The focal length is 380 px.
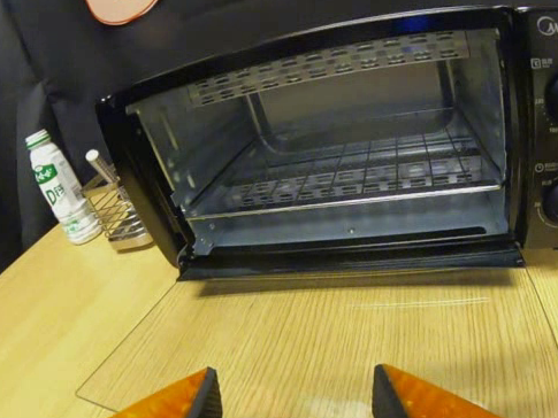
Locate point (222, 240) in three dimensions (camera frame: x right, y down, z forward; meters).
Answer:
(-0.047, 0.030, 0.307)

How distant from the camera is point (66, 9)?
674 millimetres

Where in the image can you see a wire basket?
(114, 211)

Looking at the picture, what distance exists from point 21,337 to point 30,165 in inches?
26.61

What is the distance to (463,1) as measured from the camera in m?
0.482

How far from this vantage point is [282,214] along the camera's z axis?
0.319m

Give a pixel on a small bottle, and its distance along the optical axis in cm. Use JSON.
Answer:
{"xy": [60, 188], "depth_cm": 43.5}

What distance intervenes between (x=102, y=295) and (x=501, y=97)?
1.266 ft

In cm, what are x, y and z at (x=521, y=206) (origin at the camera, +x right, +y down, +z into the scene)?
(14.7, -0.3, 19.6)

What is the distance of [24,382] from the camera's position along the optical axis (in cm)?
26.1

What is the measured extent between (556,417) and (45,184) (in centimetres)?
57.0

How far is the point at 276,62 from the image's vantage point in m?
0.190

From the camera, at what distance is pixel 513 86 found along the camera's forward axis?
0.522 feet

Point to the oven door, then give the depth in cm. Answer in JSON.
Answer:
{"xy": [336, 343], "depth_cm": 22.3}

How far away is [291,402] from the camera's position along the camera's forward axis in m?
0.195

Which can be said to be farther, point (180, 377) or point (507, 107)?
point (180, 377)

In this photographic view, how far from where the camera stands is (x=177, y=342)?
0.261 metres

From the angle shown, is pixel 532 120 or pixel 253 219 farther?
pixel 253 219

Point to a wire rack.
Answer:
(348,178)

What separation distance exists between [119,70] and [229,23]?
0.976 ft

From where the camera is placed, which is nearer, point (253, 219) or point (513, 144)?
point (513, 144)
